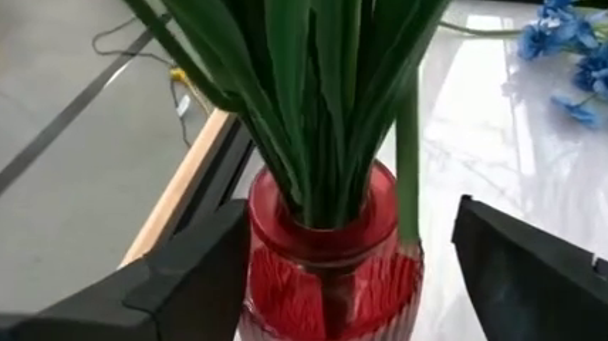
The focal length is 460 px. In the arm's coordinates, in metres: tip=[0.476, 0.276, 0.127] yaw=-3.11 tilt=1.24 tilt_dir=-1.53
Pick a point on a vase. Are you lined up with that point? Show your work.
Vase: at (328, 276)
Where the gripper would land if lowered vertically: below the image
Error right in the image ≈ -0.007 m
Error up in the image ≈ -0.016 m, after correcting for the viewing angle (in raw pixels, the point is above the landing spot)
Image right, in the arm's axes = (cos(yaw), sin(yaw)) = (cos(-3.11), sin(-3.11)) = (-1.000, -0.032)
Image up, in the arm's axes = (-sin(yaw), cos(yaw)) = (0.032, -1.000)
Move = error right × image right + error up × image up = -0.007 × (-1.000, -0.032) + (-0.016) × (0.032, -1.000) = (0.006, 0.016) m
Goal = tip + move = (0.476, 0.276) + (0.006, 0.016) = (0.482, 0.292) m
Distance to move = √(0.006² + 0.016²) = 0.017 m
Lined up (within 0.02 m)? 0.017 < 0.02, so yes
